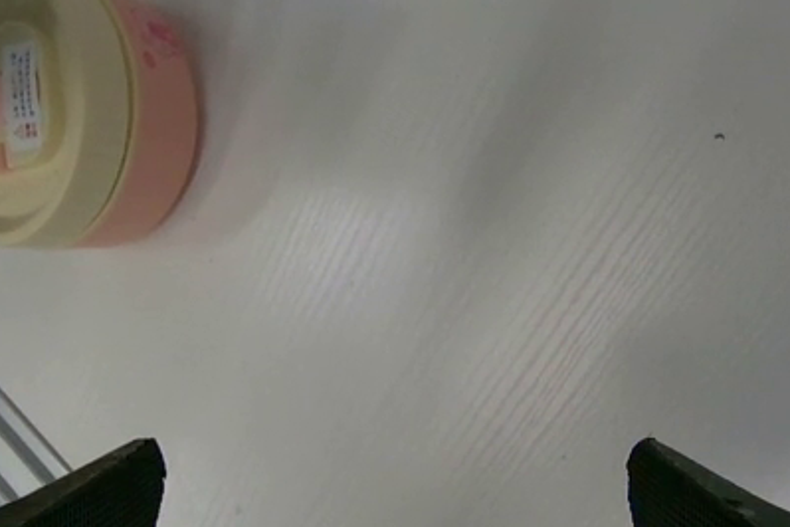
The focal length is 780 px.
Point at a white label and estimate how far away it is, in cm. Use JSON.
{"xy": [20, 58], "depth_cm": 29.6}
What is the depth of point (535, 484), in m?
0.282
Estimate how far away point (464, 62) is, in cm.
28.0
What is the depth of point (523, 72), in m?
0.269
